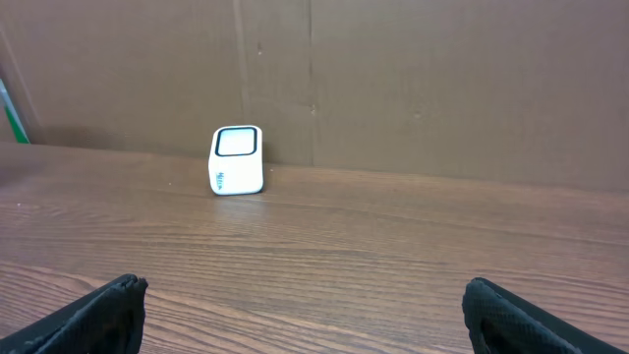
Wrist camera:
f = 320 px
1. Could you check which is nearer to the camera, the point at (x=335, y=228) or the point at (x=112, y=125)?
the point at (x=335, y=228)
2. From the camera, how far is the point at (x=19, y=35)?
744 mm
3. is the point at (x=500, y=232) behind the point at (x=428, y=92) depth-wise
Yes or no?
no
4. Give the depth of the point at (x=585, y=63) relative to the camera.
470 mm
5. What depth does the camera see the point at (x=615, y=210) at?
482 mm
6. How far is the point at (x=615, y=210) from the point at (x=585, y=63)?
228 mm
